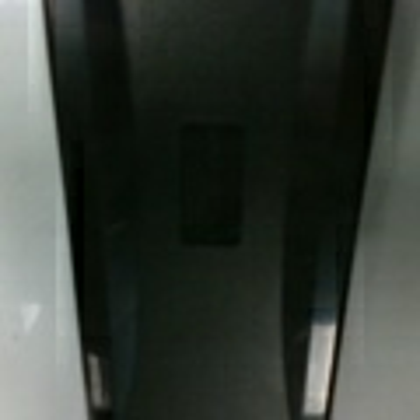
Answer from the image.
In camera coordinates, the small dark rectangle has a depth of 3 in.
